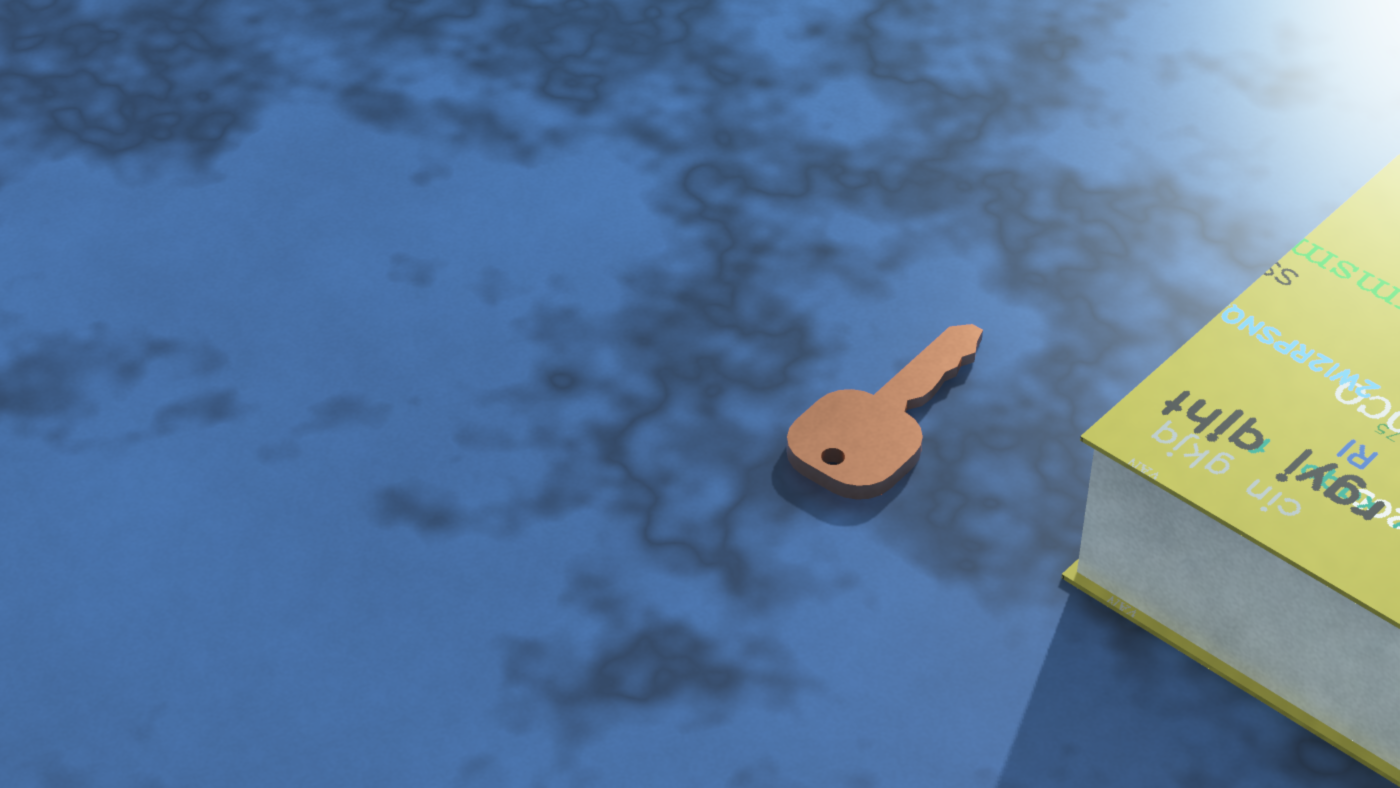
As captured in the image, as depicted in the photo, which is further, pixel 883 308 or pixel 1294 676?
pixel 883 308

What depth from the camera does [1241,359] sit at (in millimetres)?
496

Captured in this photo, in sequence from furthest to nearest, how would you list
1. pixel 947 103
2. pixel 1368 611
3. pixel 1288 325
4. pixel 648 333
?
1. pixel 947 103
2. pixel 648 333
3. pixel 1288 325
4. pixel 1368 611

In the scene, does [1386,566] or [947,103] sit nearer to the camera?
[1386,566]

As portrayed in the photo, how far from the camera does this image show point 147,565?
1.661ft

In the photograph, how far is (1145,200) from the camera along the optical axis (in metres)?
0.573

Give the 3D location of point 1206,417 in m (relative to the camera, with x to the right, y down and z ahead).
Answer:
(0.078, 0.004, 0.487)

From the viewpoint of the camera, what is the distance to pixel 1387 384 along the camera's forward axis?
1.616 feet

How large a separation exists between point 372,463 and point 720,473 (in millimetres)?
58

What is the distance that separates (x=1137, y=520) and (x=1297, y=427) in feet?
0.093

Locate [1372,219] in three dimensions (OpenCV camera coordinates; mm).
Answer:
(111, -29, 520)

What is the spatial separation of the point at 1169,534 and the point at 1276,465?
2.0cm

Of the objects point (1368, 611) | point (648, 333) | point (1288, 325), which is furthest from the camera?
point (648, 333)

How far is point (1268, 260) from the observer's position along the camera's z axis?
0.561 m

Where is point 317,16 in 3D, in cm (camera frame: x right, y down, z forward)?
(-7.4, -7.3, 60.9)

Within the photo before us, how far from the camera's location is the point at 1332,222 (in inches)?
20.46

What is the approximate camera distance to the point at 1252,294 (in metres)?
0.507

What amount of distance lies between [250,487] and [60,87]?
0.114 metres

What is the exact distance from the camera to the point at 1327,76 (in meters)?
0.599

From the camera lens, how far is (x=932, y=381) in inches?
21.04

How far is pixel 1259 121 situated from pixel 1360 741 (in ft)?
0.494

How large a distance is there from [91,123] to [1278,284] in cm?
22.2
